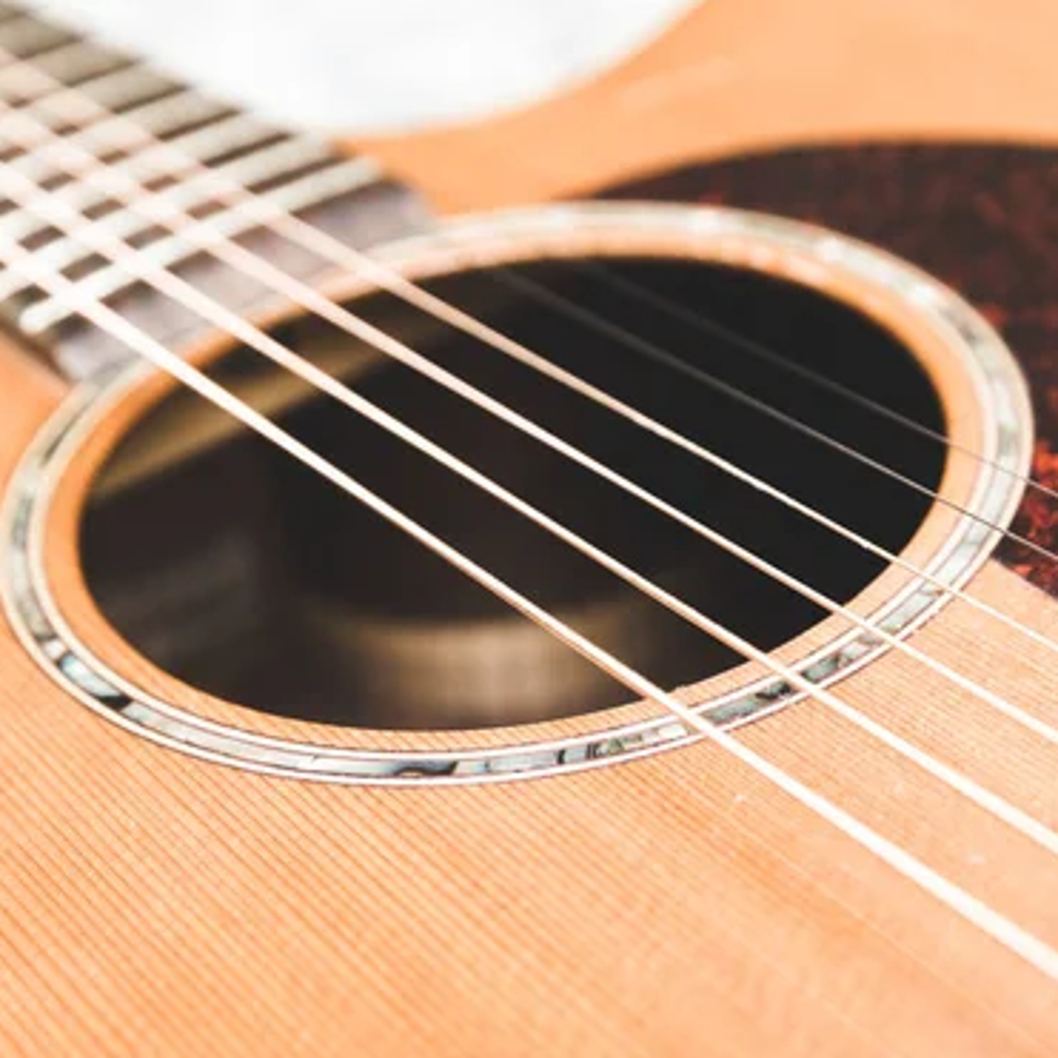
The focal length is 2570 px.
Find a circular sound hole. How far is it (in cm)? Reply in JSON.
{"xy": [432, 628], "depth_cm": 33.3}
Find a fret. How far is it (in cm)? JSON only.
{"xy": [172, 195], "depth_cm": 32.5}
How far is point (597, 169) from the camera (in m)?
0.334
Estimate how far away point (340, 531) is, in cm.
32.4
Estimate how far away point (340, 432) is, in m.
0.318
